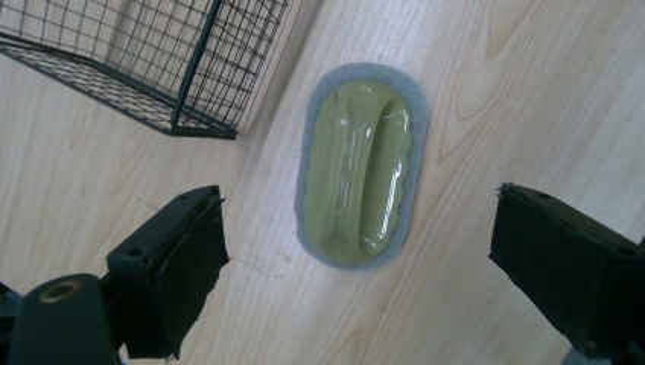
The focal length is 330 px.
how far is it the scrubber at pixel (359,161) to the point at (458,231)
a) 96 millimeters b) 53 millimeters

a) 96 millimeters

i need the depth for the scrubber at pixel (359,161)
a) 179 millimeters b) 721 millimeters c) 360 millimeters d) 1447 millimeters

a) 179 millimeters

Straight-line distance, the point at (219,116) to the point at (435,222)?
a) 178 millimeters b) 60 millimeters c) 103 millimeters d) 35 millimeters

a) 178 millimeters

Calculate the distance from the point at (289,303) to the point at (577,183).
a) 152 millimeters b) 214 millimeters

b) 214 millimeters

